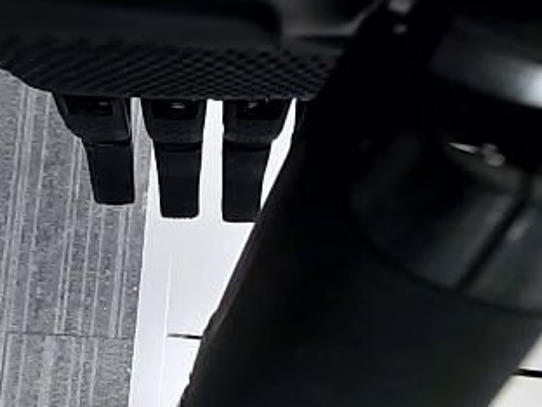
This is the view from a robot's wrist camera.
1. Give me the range from the camera to pixel column 506, row 315. Report lengths in cm.
5.3 cm
2. Where along the depth axis is pixel column 127, row 359, counting from the camera? Report lengths in cm.
62.7 cm
3. is pixel column 106, row 287 more distant from the lens than pixel column 150, row 84
Yes
4. camera to pixel column 118, row 369 distance pls
Report lengths in cm.
61.8 cm
5. Along the viewing direction, how far away is pixel column 172, row 7? Report lengths in cm.
5.5 cm
